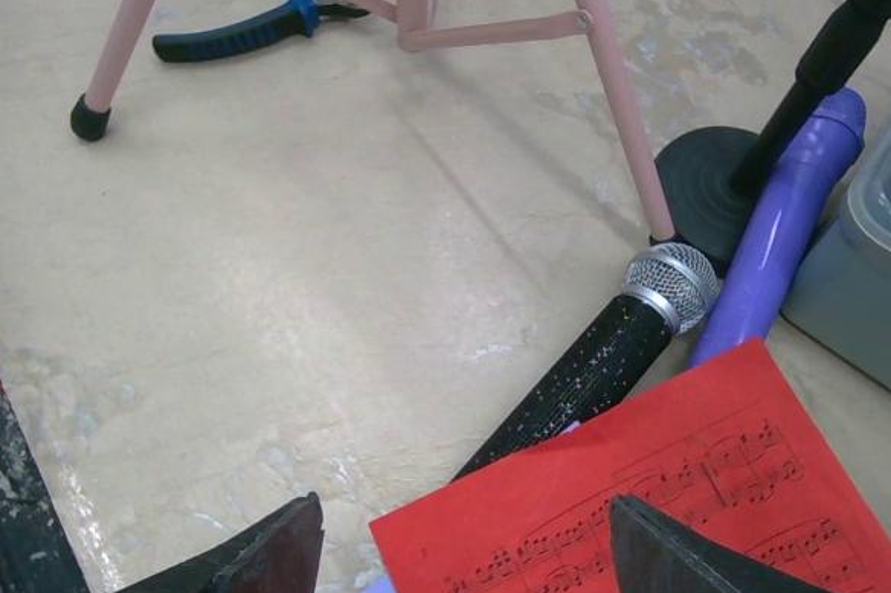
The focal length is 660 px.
Does the purple mic at (826, 148) measure wider than 2 centimetres across? Yes
Which one is more in the foreground, the sheet at (498, 555) or the purple mic at (826, 148)? The sheet
Estimate the distance between the camera and the black silver-headed mic at (664, 301). Around 34.9 centimetres
